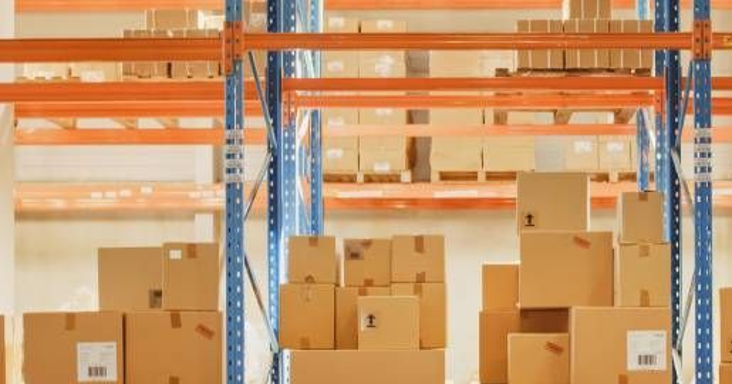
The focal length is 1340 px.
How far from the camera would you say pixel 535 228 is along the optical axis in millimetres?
8478

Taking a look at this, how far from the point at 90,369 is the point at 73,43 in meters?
1.94

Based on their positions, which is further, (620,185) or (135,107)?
(620,185)

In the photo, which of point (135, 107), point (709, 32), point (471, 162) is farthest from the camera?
point (471, 162)

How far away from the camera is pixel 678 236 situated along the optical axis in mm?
8959

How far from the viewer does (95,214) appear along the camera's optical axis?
50.7 feet

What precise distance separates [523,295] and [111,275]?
2.51m

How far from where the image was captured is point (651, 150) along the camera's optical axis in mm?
11012

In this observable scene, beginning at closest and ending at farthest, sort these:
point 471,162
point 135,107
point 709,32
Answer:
point 709,32 < point 135,107 < point 471,162

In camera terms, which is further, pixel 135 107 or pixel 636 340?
pixel 135 107

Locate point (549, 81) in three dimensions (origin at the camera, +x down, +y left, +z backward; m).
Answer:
(-0.77, -1.28, -9.26)

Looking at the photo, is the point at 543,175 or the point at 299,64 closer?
the point at 543,175

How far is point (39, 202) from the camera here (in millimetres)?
14561

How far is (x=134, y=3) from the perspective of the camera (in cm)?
1465

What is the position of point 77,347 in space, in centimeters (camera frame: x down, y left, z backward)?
(92, 170, -814)

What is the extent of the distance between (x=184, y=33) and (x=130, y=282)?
3.81 metres

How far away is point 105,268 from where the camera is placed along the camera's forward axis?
822 centimetres

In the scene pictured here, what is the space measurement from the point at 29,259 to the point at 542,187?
8614 mm

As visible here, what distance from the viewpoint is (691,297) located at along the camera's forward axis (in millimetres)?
8595

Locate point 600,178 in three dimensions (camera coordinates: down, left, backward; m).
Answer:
(-0.14, -2.46, -13.91)

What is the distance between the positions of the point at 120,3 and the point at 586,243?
7908mm

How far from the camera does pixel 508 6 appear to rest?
1414 centimetres

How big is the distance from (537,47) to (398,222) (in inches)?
284
